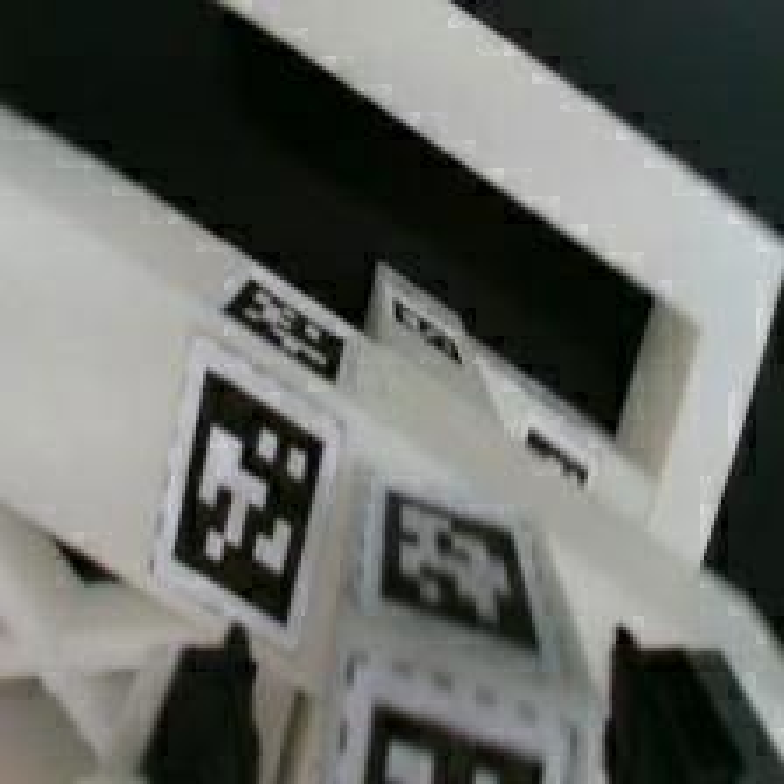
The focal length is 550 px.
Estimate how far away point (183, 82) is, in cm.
17.6
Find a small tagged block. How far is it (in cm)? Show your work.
Pixel: (253, 467)
Endpoints: (168, 479), (323, 507)
Span in pixels = sqrt((323 - 168)^2 + (507 - 479)^2) = 158 px
Real span: about 2.6 cm
Distance = focal length * real span / span in pixels = 550 * 2.6 / 158 = 9.1 cm
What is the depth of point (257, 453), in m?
0.09
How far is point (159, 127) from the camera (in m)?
0.18
